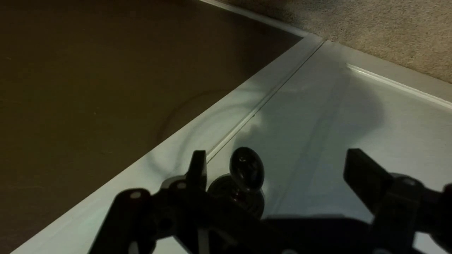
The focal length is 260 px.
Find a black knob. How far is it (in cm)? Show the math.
Pixel: (245, 163)
Opposite edges: (246, 147), (246, 192)
Size in the image = 192 − 147 = 45 px
Actual size ≈ 4.6 cm
Distance from the camera = focal length × actual size / size in the image = 260 × 4.6 / 45 = 26.6 cm
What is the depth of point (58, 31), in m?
0.600
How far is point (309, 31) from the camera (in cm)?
102.5
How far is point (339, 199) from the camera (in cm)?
35.4
